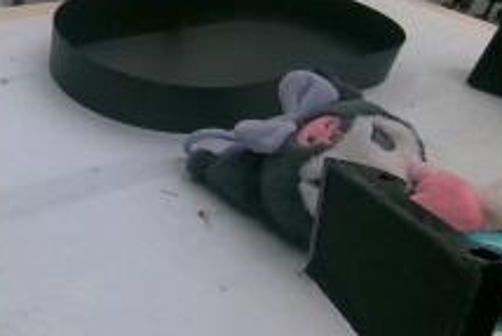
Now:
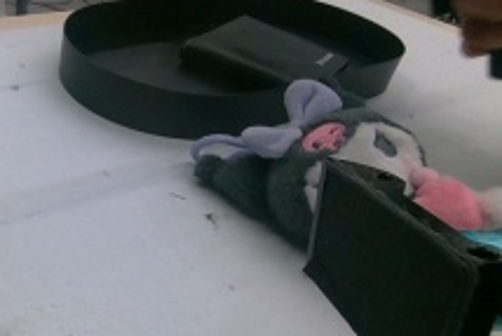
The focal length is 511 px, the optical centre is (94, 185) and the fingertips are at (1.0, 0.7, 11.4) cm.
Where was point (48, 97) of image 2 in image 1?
[37, 91]
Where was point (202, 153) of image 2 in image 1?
[195, 148]
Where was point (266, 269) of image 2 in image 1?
[259, 268]
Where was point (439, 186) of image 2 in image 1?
[439, 182]
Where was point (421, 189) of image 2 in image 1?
[420, 185]
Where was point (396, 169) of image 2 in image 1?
[394, 165]
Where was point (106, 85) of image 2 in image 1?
[97, 78]
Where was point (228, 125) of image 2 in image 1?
[222, 119]
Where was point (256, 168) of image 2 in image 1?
[250, 163]
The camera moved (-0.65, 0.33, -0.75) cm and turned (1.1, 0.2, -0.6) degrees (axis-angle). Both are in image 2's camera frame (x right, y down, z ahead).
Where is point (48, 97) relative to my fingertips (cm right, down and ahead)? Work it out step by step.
Same point in image 1: (37, 91)
Lens distortion: small
Corrected for the turn = (37, 91) rotated by (-1.1, -0.2, 0.6) degrees = (36, 100)
Shift in x = 36 − 48 = -12 px
Pixels from centre = 36 − 94 = -58 px
Depth = (focal length × move right − pixels from centre × move ahead) / shift = (511 × (-0.65) − (-58) × (-0.75)) / (-12) = (-332.15 − 43.5) / (-12) = -375.65 / (-12) = 31.3 cm
Right of the camera = (x − centre x) × depth / focal length = (48 − 94) × 31.3 / 511 = -2.8 cm
Down from the camera = (y − centre y) × depth / focal length = (97 − 185) × 31.3 / 511 = -5.4 cm
Offset = (right, down, depth) − fingertips = (-2.8, -5.4, 31.3) − (1.0, 0.7, 11.4) = (-3.8, -6.1, 19.9) cm
Between the fingers? no
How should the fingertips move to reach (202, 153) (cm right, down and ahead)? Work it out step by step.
Same point in image 1: (195, 148)
Lens distortion: small
Corrected for the turn = (195, 148) rotated by (-1.1, -0.2, 0.6) degrees = (193, 159)
Shift in x = 193 − 202 = -9 px, too small to triangulate
Estimated depth ≈ 26.3 cm
Right of the camera = (x − centre x) × depth / focal length = (202 − 94) × 26.3 / 511 = 5.6 cm
Down from the camera = (y − centre y) × depth / focal length = (153 − 185) × 26.3 / 511 = -1.6 cm
Offset = (right, down, depth) − fingertips = (5.6, -1.6, 26.3) − (1.0, 0.7, 11.4) = (4.6, -2.3, 14.9) cm
Between the fingers? no
